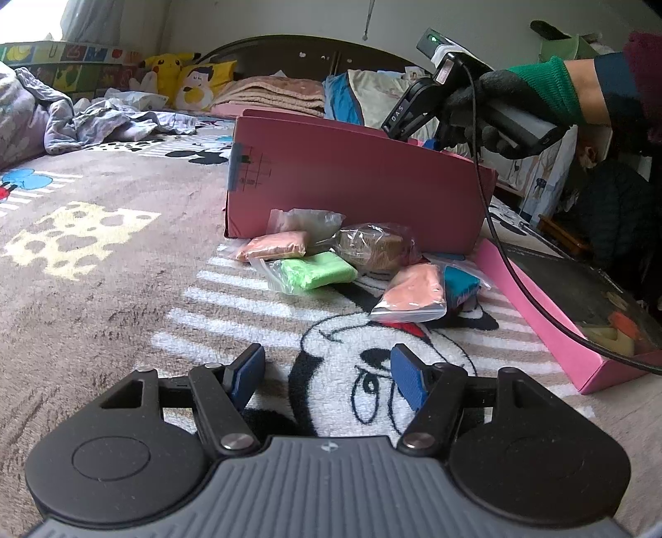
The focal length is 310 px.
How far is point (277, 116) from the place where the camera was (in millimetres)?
384

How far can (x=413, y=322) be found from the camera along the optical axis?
0.650ft

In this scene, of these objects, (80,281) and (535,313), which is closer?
(80,281)

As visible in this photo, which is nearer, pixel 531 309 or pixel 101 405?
pixel 101 405

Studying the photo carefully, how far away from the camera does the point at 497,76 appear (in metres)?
0.211

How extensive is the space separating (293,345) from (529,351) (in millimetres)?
176

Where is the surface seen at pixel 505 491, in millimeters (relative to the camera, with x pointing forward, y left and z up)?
(40, -33, -40)

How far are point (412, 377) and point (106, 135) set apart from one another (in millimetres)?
822

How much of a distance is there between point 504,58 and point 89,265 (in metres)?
2.282

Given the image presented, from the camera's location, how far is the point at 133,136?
1.950 ft

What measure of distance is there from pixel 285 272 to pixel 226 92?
1.523 meters

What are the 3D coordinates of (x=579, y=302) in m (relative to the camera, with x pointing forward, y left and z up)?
(0.221, -0.239, -0.025)

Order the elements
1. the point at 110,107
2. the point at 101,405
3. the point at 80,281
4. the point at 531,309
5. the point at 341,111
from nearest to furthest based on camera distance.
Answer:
the point at 101,405
the point at 80,281
the point at 531,309
the point at 110,107
the point at 341,111

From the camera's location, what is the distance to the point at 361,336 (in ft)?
0.590

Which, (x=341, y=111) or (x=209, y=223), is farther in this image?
(x=341, y=111)

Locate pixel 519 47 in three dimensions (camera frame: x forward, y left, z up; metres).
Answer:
(1.327, -1.273, 1.513)

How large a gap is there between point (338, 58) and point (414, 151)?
166.1 centimetres

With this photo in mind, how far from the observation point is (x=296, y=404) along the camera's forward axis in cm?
13.3

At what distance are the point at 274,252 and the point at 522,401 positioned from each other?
185 mm

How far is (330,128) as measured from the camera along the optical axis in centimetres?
23.0

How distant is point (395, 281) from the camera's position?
22.0 cm

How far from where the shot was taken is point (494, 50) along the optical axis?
4.525 ft

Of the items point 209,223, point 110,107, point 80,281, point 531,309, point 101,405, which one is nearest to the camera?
point 101,405
